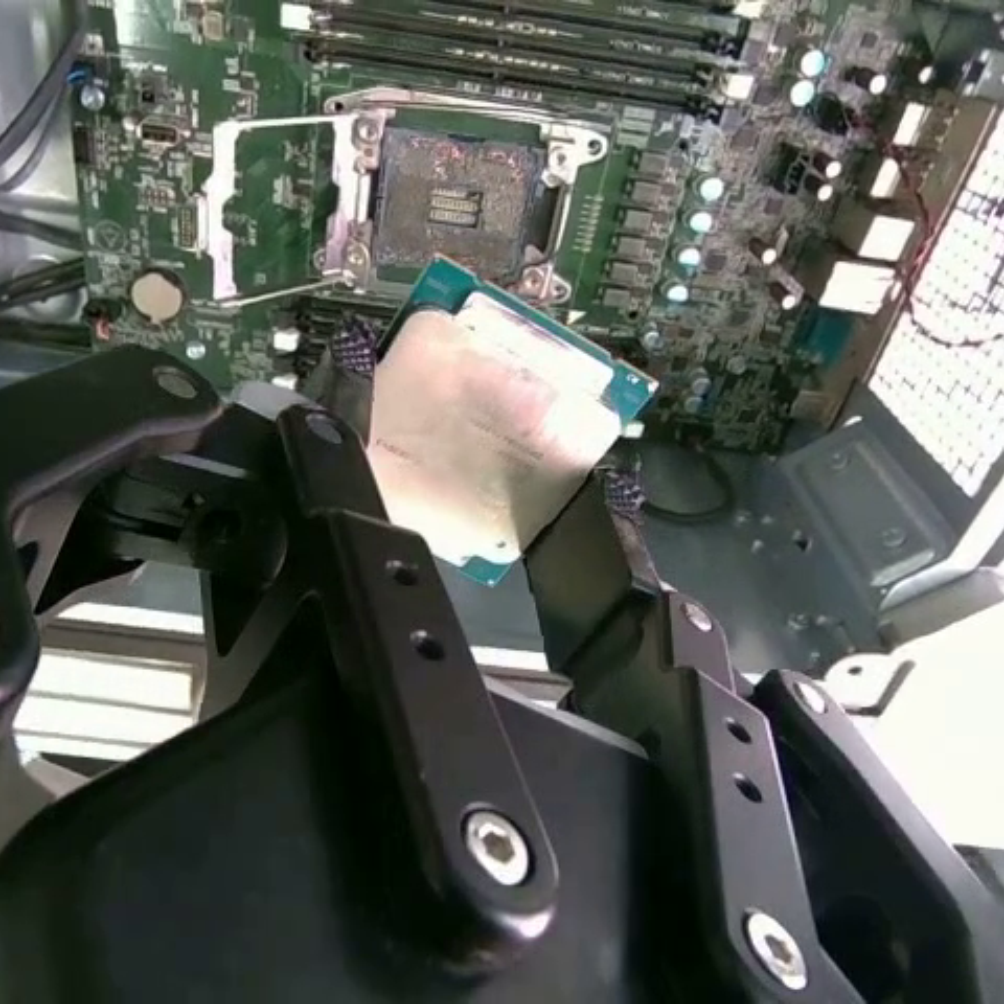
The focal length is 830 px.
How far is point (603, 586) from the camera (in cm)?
13.2
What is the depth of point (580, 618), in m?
0.13
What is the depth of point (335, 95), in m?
0.29
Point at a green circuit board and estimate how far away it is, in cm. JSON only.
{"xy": [281, 157], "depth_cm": 30.5}
